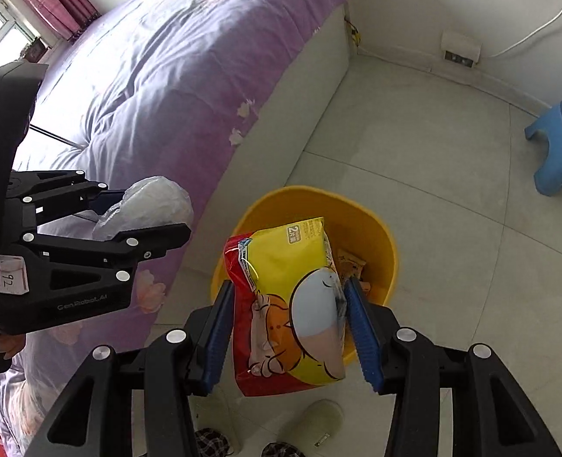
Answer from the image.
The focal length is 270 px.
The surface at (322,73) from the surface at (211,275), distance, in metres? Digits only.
0.645
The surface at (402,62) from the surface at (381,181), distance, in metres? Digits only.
0.546
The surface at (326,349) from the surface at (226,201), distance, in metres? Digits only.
0.480
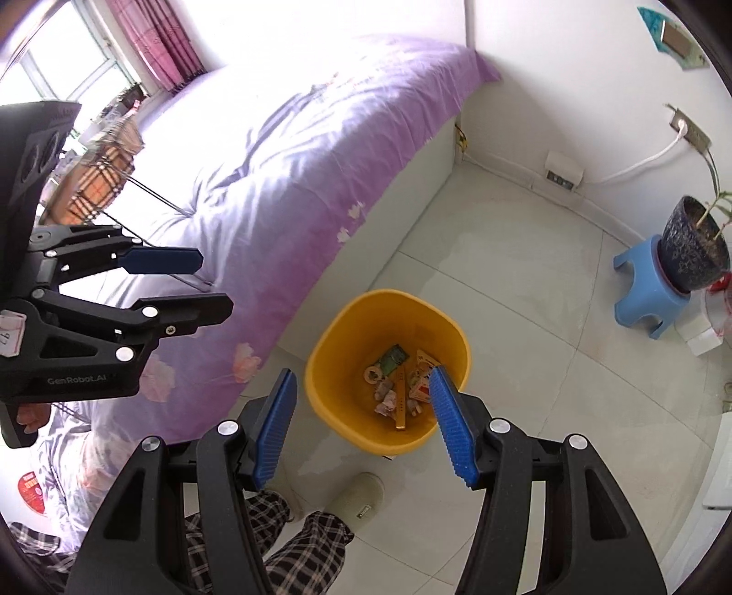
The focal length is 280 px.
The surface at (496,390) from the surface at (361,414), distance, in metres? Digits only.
0.384
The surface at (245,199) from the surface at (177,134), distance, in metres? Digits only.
0.811
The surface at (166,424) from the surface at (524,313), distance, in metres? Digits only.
0.886
